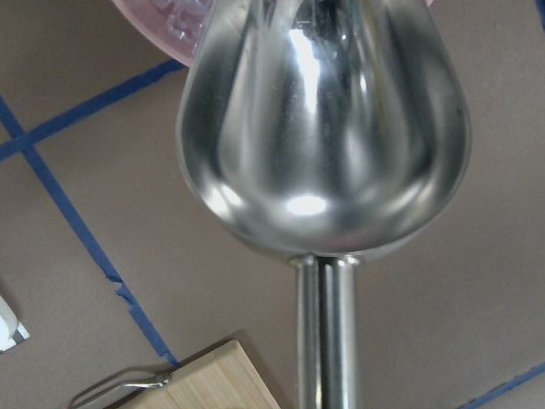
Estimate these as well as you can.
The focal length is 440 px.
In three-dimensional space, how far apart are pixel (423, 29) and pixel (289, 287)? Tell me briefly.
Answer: Around 276 mm, point to point.
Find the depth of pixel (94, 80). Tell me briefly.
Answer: 316 mm from the camera.
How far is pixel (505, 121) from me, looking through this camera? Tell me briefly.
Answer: That's 356 mm.
